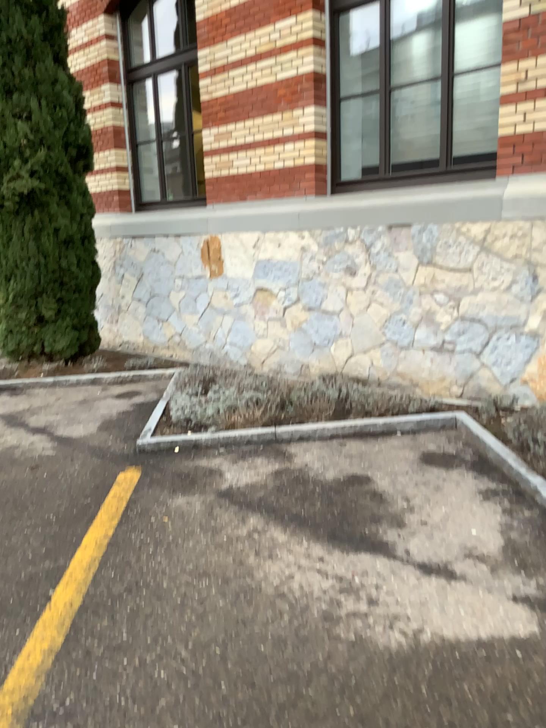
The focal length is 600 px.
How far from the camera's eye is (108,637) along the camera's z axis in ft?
7.56

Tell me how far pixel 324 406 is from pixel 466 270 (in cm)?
150

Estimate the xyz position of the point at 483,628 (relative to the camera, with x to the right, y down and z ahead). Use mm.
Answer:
(775, 998, 2205)

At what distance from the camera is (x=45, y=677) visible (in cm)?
212

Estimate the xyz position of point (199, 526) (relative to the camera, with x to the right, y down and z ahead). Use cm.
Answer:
(-38, 88, 312)

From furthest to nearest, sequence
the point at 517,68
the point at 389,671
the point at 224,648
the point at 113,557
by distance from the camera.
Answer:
the point at 517,68 → the point at 113,557 → the point at 224,648 → the point at 389,671

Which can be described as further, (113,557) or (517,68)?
(517,68)

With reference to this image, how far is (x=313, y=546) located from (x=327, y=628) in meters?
0.61

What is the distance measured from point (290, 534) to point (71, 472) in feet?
5.90

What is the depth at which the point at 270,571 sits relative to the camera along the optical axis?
265cm

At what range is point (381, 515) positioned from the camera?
3.13 m

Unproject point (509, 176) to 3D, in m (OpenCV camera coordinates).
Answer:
(1.72, -1.30, 4.37)

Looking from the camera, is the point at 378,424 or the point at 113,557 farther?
the point at 378,424

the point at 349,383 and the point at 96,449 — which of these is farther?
the point at 349,383

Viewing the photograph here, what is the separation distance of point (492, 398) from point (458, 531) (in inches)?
76.8

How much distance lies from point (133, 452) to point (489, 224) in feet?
10.1

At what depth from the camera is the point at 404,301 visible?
196 inches

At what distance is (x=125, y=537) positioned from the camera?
121 inches

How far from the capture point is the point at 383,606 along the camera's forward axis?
92.9 inches

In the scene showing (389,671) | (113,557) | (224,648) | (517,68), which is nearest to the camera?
(389,671)

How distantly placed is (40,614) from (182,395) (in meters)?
2.55

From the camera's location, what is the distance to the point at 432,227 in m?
4.74

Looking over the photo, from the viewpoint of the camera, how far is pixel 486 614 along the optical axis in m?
2.28
